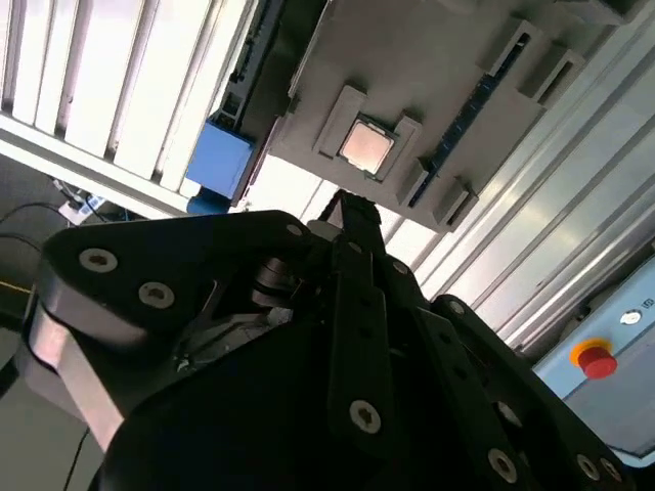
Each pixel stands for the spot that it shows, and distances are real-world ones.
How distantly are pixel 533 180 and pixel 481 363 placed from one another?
0.275 meters

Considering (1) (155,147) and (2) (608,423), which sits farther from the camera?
(2) (608,423)

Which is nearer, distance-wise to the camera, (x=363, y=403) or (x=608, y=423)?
(x=363, y=403)

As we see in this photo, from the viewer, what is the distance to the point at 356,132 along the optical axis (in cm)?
30.1

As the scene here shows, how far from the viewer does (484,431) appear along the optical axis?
2.82 inches

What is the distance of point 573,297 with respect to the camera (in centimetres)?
39.6

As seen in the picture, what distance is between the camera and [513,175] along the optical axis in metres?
0.332

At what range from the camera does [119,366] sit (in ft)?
0.225

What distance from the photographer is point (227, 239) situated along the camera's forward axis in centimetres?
9.7

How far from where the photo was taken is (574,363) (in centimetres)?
38.8

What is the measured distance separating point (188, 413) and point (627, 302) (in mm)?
409

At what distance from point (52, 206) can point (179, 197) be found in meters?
1.222

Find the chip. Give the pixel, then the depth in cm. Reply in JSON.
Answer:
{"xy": [366, 144], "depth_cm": 30.4}

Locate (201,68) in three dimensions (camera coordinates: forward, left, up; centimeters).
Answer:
(29.5, 9.1, 12.9)

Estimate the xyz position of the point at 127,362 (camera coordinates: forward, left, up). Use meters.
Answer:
(0.070, 0.034, -0.021)

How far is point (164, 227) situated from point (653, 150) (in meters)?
0.380

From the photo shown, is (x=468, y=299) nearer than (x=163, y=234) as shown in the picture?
No

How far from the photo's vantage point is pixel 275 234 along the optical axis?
0.353ft
